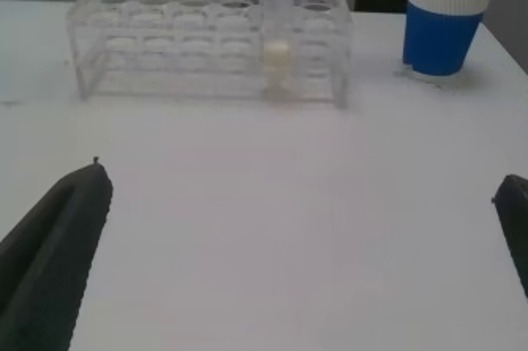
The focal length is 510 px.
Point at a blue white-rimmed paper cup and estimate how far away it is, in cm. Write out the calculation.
Pixel: (448, 5)
Endpoints: (407, 19), (478, 24)
Size in pixels = sqrt((478 - 407)**2 + (24 - 19)**2) = 71 px
True size ~ 6.3 cm
Depth = focal length * true size / size in pixels = 510 * 6.3 / 71 = 45.3 cm
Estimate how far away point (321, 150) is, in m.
0.40
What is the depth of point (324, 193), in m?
0.36
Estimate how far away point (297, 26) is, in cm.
43.8
